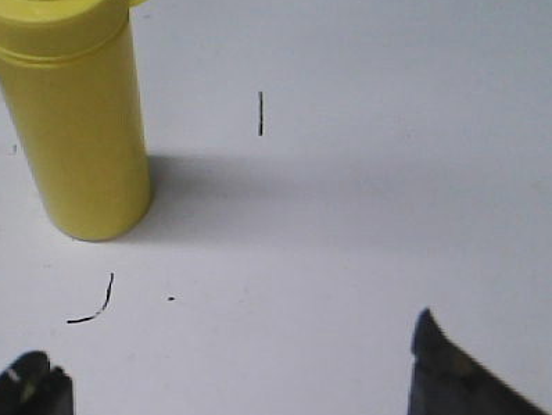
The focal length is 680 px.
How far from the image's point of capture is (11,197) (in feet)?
1.308

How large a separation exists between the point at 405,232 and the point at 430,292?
40mm

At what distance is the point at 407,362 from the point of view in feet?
1.198

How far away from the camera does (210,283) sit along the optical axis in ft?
1.246

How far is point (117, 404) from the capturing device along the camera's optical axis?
339 millimetres

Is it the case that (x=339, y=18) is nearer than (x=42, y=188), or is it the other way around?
(x=42, y=188)

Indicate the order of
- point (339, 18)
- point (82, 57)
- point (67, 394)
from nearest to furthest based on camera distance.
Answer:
1. point (67, 394)
2. point (82, 57)
3. point (339, 18)

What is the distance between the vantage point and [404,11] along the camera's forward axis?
1.685ft

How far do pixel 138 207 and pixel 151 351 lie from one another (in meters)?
0.083

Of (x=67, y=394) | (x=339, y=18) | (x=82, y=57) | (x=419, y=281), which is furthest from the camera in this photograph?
(x=339, y=18)

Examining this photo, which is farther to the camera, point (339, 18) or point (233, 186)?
point (339, 18)

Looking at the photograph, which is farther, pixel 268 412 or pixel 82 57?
pixel 268 412

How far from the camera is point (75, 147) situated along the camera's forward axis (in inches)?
12.33

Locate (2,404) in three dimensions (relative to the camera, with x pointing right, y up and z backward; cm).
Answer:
(-3.7, -2.6, -8.9)

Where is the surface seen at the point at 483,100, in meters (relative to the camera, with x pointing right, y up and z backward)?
(0.138, 0.071, -0.471)

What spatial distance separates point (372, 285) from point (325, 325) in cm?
3.7

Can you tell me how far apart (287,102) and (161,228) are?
5.01 inches

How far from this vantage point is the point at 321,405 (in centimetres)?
34.8

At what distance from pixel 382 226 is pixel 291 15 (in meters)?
0.185

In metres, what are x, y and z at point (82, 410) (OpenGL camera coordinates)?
(-0.097, -0.101, -0.336)

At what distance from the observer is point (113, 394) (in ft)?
1.119

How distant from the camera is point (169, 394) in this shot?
1.128ft

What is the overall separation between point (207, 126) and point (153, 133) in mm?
35
